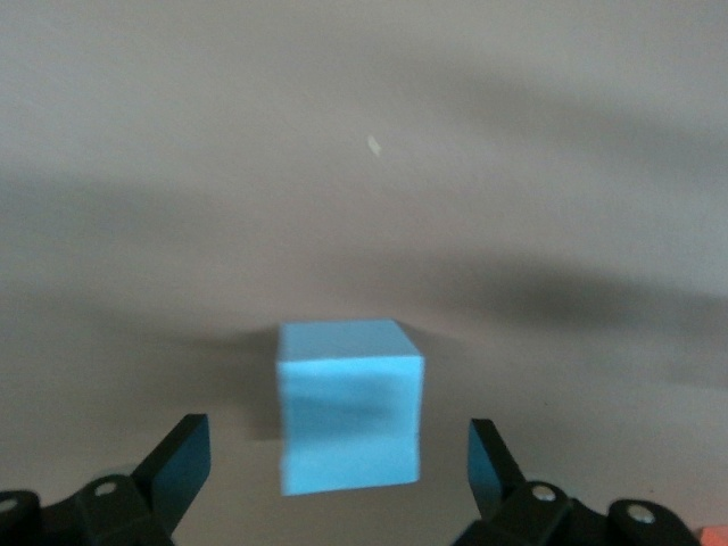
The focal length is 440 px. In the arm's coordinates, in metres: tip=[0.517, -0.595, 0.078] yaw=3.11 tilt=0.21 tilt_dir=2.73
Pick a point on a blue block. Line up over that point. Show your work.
Blue block: at (349, 404)
Where the gripper would land: (333, 420)
Gap right in the image: about 0.007 m
Gap up in the image: about 0.006 m
Image right, in the arm's axes = (cos(yaw), sin(yaw)) = (cos(3.11), sin(3.11)) = (-1.000, 0.032)
Image up, in the arm's axes = (-sin(yaw), cos(yaw)) = (-0.032, -1.000)
Move = gap right * image right + gap up * image up = 0.007 * (-1.000, 0.032) + 0.006 * (-0.032, -1.000) = (-0.007, -0.006) m
Goal = tip + move = (0.517, -0.595) + (-0.007, -0.006) = (0.510, -0.601) m
Distance to move = sqrt((-0.007)^2 + (-0.006)^2) = 0.009 m
Lined up to begin with (within 0.02 m)? 0.009 < 0.02, so yes
